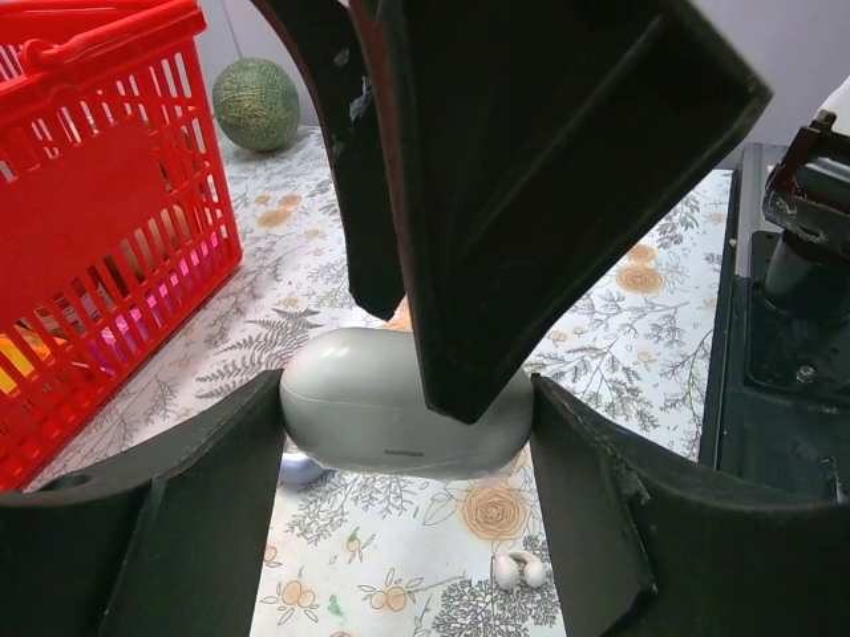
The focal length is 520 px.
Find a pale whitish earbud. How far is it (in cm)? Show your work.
Location: (506, 571)
Edges: (494, 572), (543, 567)
Size in the image = sqrt((543 - 494)**2 + (572 - 567)**2) = 49 px
Real size ~ 2.8 cm
Depth = focal length * real size / size in the image = 520 * 2.8 / 49 = 29.7 cm
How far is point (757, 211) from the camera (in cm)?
51.9
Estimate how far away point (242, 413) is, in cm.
11.0
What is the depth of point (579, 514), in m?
0.105
